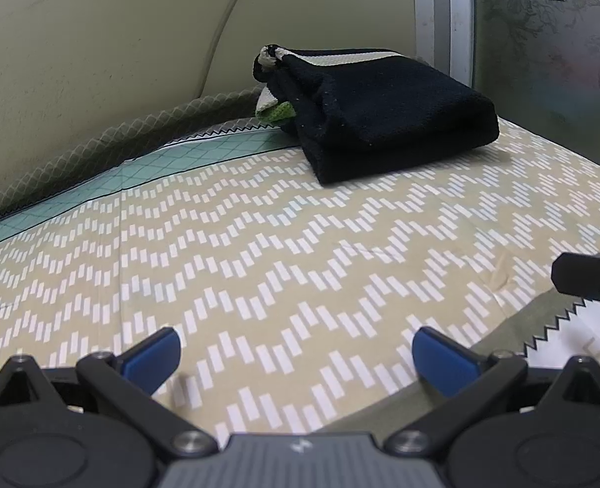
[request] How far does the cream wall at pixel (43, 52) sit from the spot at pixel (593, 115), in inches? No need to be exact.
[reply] 27
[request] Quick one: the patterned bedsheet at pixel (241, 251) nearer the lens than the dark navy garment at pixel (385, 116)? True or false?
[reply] true
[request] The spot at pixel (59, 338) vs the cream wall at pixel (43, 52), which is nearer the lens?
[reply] spot at pixel (59, 338)
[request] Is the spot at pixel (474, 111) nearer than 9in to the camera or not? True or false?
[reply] false
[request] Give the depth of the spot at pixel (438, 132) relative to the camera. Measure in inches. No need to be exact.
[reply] 12
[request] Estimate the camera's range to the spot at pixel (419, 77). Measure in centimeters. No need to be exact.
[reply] 33
